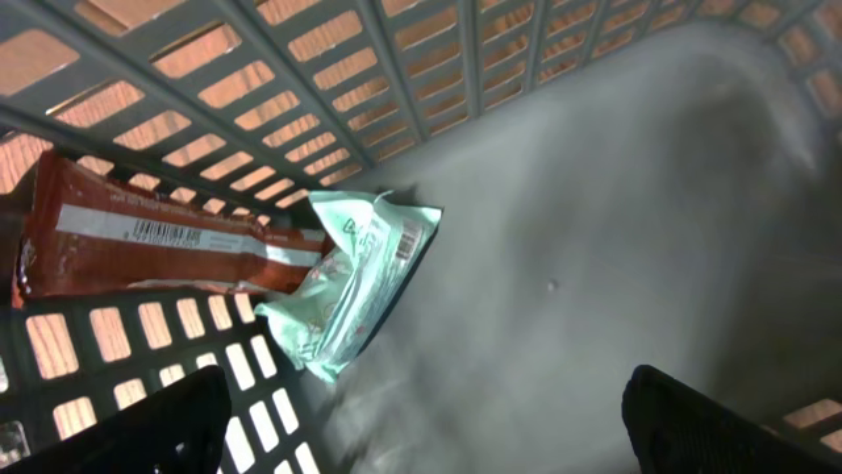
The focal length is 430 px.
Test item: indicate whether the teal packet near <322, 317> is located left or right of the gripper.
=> left
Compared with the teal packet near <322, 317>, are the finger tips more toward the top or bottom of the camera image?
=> bottom
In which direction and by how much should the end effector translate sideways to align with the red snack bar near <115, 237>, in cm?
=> left by 11.5 cm
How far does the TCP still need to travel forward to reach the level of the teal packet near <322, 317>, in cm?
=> 12.5 cm
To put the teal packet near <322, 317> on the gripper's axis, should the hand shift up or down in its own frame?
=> down
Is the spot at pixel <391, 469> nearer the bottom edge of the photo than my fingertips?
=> yes
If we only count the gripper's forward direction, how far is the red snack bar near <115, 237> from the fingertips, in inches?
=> 2.8 in
